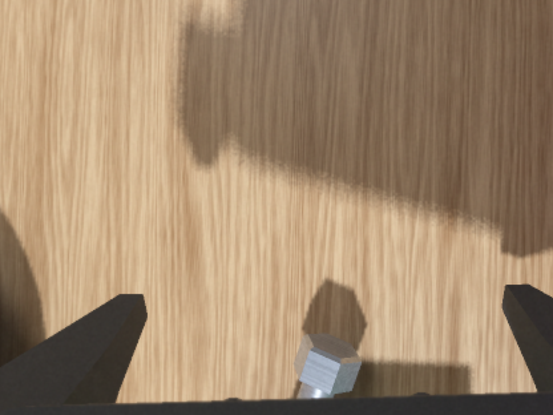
* **dist the spot at column 136, row 68 to the bolt at column 326, row 366:** 135 mm
* **dist the spot at column 33, row 29 to the spot at column 528, row 154:** 204 mm
* **dist the spot at column 307, row 129 to the spot at column 28, row 160:** 124 mm
